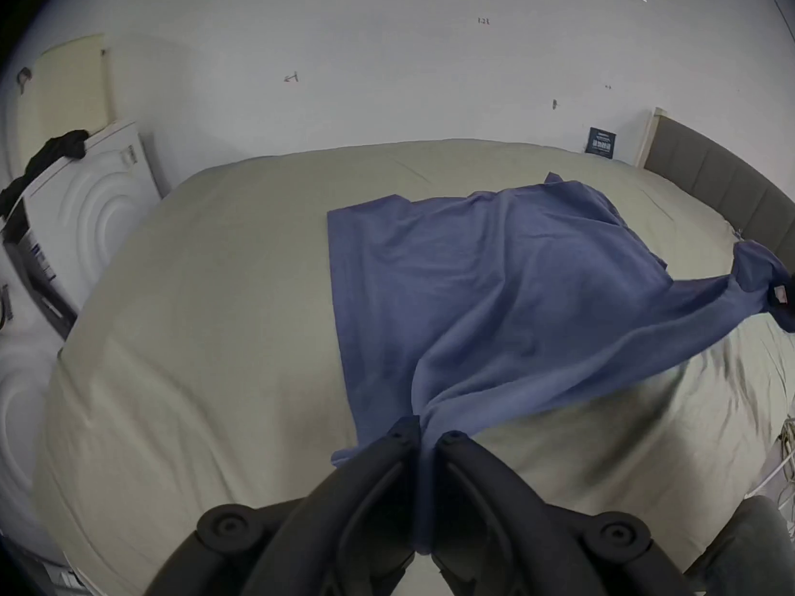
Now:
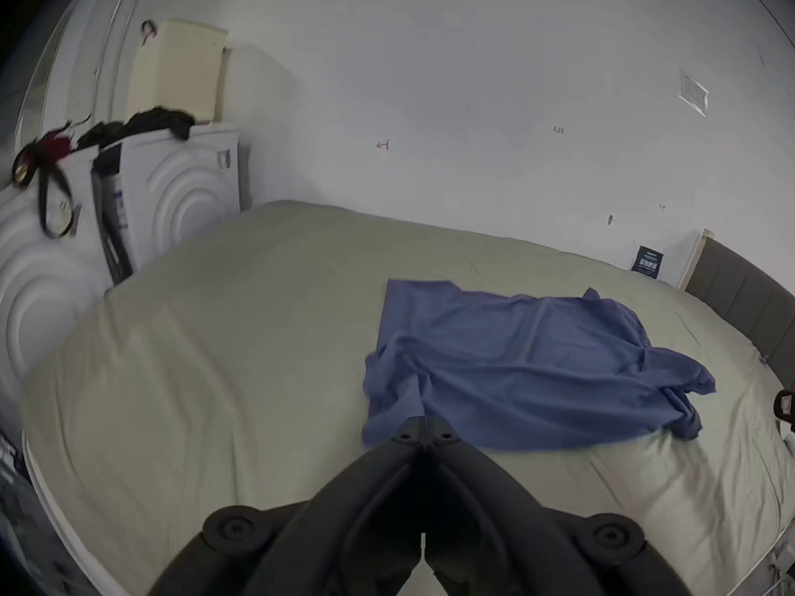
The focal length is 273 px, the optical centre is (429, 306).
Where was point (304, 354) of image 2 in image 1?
[256, 327]
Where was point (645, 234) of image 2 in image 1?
[593, 115]
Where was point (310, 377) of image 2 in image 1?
[268, 351]
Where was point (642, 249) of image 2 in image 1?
[593, 130]
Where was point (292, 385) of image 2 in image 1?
[253, 368]
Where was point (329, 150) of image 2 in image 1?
[234, 102]
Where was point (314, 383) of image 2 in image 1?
[274, 357]
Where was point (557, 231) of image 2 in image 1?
[500, 123]
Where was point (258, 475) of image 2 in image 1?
[252, 485]
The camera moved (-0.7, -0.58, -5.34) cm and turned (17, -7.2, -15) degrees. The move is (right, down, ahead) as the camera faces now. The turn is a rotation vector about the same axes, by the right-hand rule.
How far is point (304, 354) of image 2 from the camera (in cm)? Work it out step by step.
Match in image 1: (256, 327)
Lens distortion: too large to triangulate
Estimated depth ≈ 33.0 cm
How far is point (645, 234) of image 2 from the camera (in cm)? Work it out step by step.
Match in image 1: (593, 115)
Lens distortion: too large to triangulate
Estimated depth ≈ 97.5 cm
